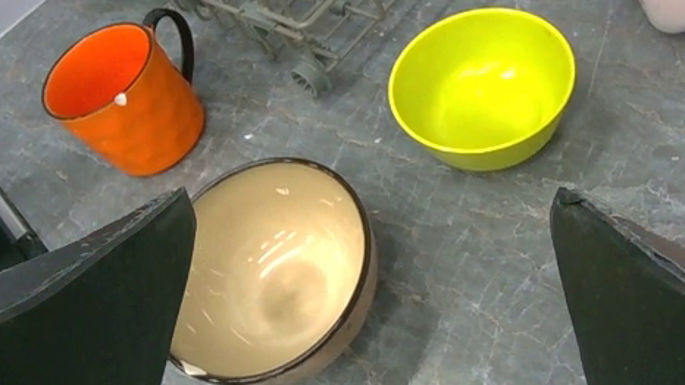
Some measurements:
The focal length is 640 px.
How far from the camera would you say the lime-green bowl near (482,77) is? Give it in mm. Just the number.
435
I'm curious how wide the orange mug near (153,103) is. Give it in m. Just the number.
0.096
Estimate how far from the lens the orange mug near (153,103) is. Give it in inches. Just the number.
17.5
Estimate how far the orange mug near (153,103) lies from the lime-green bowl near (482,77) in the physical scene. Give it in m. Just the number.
0.230
